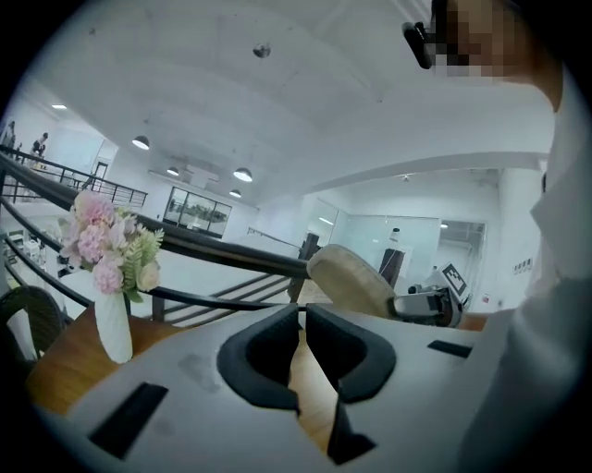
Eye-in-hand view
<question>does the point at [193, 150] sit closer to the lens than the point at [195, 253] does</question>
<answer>no</answer>
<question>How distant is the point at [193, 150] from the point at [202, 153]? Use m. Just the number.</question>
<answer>0.32</answer>
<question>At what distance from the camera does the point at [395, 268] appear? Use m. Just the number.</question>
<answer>1.06</answer>
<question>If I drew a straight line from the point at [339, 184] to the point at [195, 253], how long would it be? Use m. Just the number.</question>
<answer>2.18</answer>
